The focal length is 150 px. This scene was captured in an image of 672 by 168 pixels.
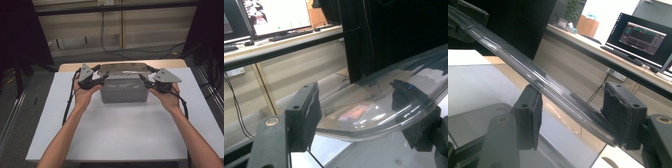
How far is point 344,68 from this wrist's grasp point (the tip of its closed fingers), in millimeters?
1948

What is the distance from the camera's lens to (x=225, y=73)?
3.518ft

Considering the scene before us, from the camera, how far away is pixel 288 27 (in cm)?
159.0

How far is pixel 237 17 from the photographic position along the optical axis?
1.339 meters

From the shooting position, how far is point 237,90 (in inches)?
45.90

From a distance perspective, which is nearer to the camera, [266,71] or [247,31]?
[266,71]

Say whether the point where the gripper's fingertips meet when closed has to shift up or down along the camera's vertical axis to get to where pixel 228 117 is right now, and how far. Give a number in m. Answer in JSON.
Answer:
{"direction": "down", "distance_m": 0.244}

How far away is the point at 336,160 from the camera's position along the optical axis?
9.91 inches

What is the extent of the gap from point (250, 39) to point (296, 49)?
71.6 cm

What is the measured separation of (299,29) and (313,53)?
1.189 ft

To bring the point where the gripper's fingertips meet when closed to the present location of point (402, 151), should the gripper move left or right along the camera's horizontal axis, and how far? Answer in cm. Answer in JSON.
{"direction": "right", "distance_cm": 9.7}

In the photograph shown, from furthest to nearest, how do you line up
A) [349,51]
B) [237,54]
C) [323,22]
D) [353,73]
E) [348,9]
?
[323,22], [353,73], [349,51], [348,9], [237,54]

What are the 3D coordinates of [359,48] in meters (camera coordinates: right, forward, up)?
(0.220, 1.412, 0.330)

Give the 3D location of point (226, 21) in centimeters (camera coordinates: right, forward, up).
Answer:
(-92.2, 130.4, 52.8)

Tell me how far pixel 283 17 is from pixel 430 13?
1.305 m

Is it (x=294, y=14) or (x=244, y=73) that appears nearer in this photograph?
(x=244, y=73)

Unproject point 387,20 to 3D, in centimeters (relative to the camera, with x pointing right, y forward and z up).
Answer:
(44.4, 128.9, 55.1)

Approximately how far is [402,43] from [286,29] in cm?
114.8

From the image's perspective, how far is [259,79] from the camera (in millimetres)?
1262

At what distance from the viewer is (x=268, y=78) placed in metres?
1.319

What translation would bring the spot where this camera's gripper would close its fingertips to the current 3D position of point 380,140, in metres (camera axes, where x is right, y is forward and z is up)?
(0.068, 0.161, -0.095)

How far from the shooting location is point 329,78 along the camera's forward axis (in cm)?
223.1

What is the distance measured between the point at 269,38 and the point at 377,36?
1.038 meters

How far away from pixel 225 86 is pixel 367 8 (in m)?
1.231

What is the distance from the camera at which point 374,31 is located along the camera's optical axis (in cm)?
132.4

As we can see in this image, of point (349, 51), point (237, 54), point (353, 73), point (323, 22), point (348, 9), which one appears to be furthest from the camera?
point (323, 22)

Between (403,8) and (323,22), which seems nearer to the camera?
(403,8)
